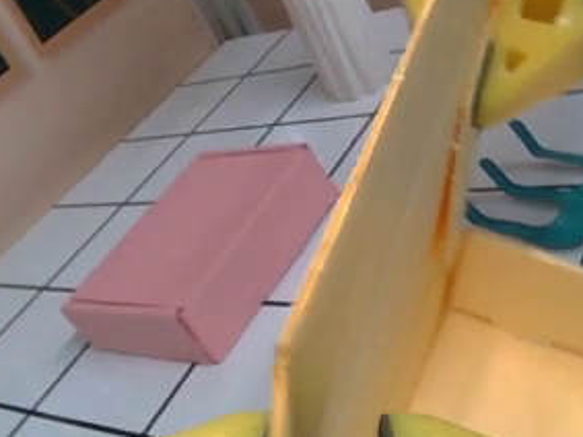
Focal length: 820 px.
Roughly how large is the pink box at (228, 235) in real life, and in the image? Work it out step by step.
Actual size ≈ 16.7 cm
Endpoints: (124, 351), (308, 147)
Size in pixels = √((308 - 124)² + (351 - 147)²) = 275 px
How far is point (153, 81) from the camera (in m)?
0.888
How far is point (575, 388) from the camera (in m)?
0.242
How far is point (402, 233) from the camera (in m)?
0.140
